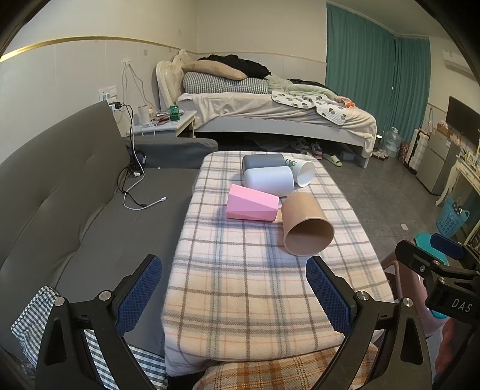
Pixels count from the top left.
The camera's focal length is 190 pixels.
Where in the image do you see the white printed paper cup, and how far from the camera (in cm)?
(301,171), 44.4 centimeters
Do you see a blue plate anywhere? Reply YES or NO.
NO
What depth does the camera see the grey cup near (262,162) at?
43.8 centimeters
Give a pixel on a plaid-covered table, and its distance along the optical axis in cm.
(255,294), 25.2 centimeters
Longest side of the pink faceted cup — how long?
9.6 centimeters
